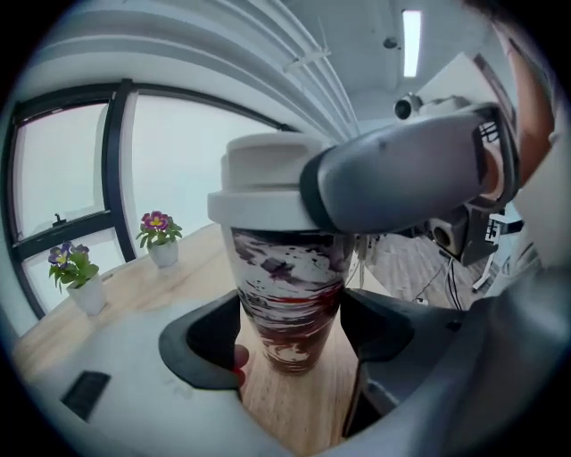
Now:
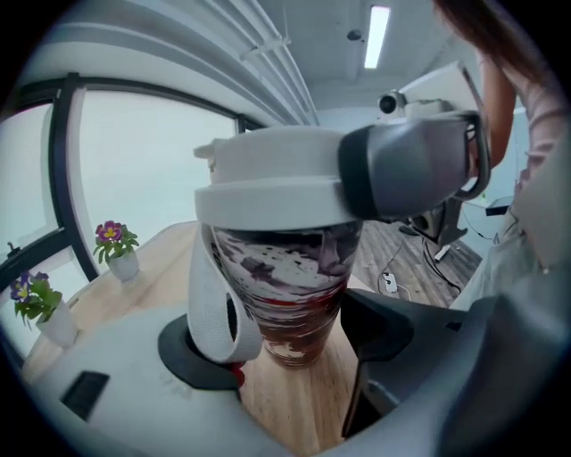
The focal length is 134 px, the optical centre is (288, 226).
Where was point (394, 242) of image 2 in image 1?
[433, 266]
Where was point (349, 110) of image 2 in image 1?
[390, 120]
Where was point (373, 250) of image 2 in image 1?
[409, 272]
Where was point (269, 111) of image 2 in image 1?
[311, 121]
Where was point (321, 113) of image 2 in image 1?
[363, 124]
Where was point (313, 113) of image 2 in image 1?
[355, 124]
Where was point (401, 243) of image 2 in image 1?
[440, 267]
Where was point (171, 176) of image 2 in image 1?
[217, 178]
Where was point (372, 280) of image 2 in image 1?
hidden
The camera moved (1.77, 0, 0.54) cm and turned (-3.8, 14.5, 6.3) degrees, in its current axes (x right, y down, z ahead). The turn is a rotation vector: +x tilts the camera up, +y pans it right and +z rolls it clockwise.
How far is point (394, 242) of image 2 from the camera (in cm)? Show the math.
In image 1: (433, 266)
Lens distortion: too large to triangulate
Estimated depth ≈ 167.0 cm
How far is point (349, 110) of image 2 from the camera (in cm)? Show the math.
In image 1: (390, 120)
Lens distortion: too large to triangulate
Estimated depth ≈ 224.0 cm
